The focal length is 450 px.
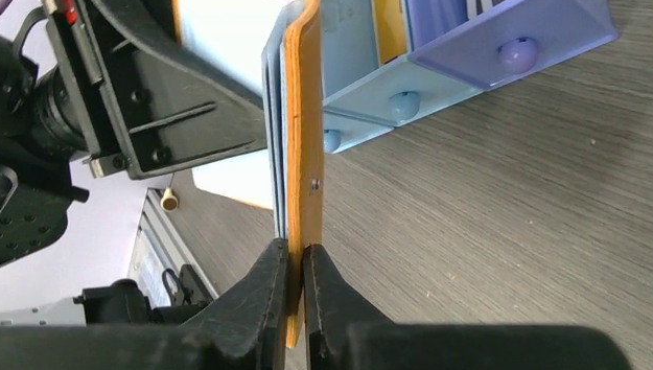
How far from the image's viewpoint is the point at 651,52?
225 mm

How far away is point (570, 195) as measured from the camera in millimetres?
246

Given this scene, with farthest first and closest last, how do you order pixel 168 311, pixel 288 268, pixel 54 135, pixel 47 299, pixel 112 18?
pixel 47 299 > pixel 168 311 > pixel 54 135 > pixel 112 18 > pixel 288 268

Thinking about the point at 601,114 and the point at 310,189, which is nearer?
the point at 310,189

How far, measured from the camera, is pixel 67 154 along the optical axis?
28.2cm

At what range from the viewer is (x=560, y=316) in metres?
0.243

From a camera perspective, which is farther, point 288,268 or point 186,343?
point 288,268

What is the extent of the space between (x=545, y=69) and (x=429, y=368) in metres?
0.271

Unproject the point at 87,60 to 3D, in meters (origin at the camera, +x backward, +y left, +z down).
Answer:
(-0.211, 0.115, -0.060)

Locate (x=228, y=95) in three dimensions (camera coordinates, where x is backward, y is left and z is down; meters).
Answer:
(-0.192, 0.042, -0.038)

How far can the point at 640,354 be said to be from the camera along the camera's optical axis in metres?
0.214

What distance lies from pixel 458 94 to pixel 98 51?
0.208 metres

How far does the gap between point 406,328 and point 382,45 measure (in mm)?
321

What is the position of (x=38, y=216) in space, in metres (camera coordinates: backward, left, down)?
(-0.289, 0.192, 0.021)

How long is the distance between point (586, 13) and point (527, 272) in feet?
0.447

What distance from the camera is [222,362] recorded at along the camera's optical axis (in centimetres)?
4.1

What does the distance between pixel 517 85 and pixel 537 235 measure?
0.089 m

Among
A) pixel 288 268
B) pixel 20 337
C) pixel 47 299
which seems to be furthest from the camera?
pixel 47 299

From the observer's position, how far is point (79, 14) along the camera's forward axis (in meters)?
0.202

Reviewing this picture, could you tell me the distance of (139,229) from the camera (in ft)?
2.503

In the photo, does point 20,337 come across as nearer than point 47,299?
Yes

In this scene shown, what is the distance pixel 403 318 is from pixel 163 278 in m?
0.375

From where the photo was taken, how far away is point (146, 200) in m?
0.756
